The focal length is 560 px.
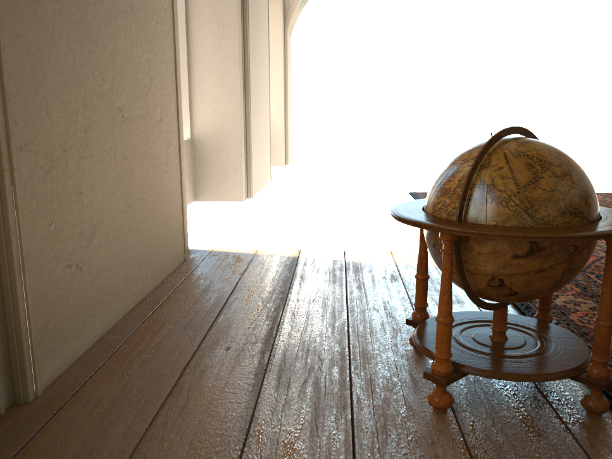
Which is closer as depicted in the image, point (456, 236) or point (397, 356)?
point (456, 236)

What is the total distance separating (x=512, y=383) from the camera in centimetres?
320

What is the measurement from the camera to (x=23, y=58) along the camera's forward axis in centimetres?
293

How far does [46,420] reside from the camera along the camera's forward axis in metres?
2.82

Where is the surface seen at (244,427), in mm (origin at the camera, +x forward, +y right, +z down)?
(2747, -302, 974)

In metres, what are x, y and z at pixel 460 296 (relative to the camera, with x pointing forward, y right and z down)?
(4.77, 1.31, 0.57)

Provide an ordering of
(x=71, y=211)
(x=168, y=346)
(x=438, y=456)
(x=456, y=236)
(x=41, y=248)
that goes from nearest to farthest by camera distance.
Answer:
1. (x=438, y=456)
2. (x=456, y=236)
3. (x=41, y=248)
4. (x=71, y=211)
5. (x=168, y=346)

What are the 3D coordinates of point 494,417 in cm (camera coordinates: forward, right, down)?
(284, 96, 95)

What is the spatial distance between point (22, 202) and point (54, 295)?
63 centimetres

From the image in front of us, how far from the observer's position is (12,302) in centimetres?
289

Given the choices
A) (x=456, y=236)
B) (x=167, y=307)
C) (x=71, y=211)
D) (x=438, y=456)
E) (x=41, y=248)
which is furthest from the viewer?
(x=167, y=307)

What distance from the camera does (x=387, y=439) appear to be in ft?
8.71

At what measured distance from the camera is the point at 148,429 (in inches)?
107

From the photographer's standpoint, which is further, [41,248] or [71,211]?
[71,211]

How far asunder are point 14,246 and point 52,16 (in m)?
1.36

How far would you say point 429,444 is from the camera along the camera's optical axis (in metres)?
2.61

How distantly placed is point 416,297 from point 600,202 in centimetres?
781

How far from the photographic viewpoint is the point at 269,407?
2941 millimetres

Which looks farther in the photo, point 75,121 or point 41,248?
point 75,121

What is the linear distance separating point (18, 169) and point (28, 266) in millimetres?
522

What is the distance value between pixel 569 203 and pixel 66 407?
2750 mm

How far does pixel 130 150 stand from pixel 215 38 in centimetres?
598

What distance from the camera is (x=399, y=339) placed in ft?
12.7
